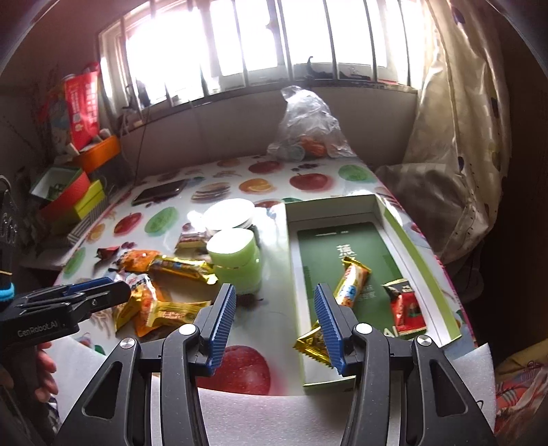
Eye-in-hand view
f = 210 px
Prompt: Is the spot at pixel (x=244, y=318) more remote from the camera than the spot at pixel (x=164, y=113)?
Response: no

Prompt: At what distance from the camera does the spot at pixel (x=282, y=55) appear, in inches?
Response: I'd estimate 21.1 inches.

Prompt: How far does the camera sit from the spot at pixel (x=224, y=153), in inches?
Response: Roughly 26.1 inches from the viewpoint.

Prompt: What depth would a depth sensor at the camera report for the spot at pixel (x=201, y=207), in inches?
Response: Close to 16.4 inches.

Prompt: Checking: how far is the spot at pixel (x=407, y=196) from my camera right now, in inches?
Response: About 21.1 inches from the camera.

